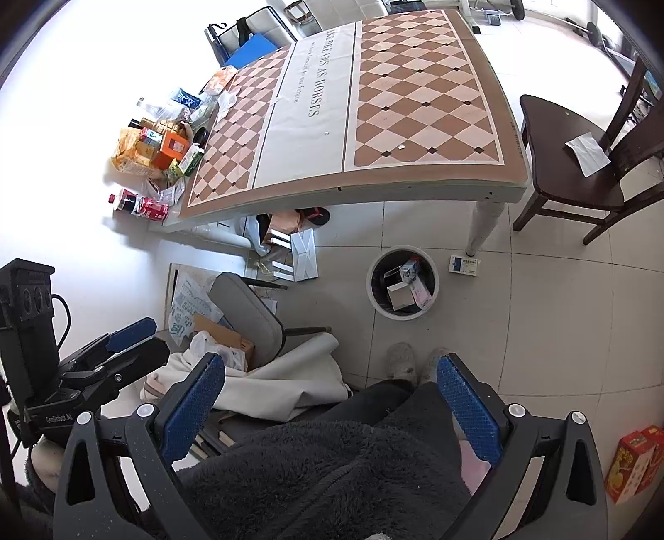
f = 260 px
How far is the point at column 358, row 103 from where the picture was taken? approximately 47.8 cm
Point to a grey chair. column 249, row 316
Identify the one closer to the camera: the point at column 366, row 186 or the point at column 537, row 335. the point at column 366, row 186
